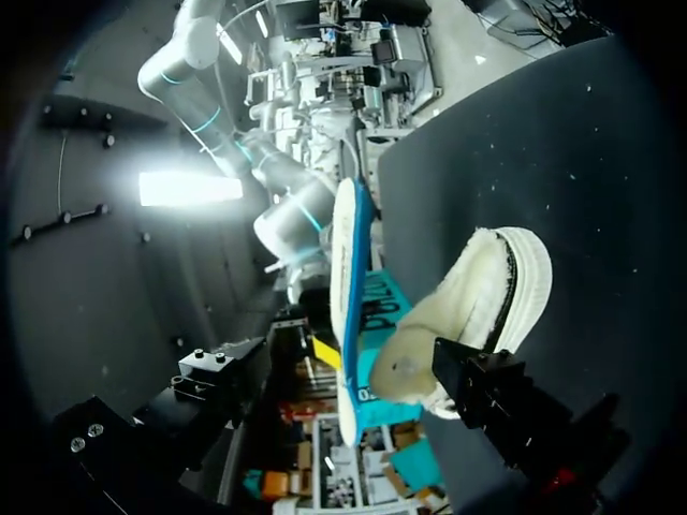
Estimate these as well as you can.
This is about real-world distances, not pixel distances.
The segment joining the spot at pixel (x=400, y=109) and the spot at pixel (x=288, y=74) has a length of 1.29 m.
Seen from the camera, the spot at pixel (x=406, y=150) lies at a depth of 0.42 m.
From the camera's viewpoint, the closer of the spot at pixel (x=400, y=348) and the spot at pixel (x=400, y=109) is the spot at pixel (x=400, y=348).
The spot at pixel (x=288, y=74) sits 1.28 m from the camera.
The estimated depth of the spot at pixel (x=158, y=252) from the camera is 2.03 m.
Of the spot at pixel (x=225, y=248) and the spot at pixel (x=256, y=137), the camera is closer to the spot at pixel (x=256, y=137).
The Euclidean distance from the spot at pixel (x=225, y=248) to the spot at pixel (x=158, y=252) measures 1.87 m.
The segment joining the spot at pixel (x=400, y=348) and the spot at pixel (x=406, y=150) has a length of 0.38 m.
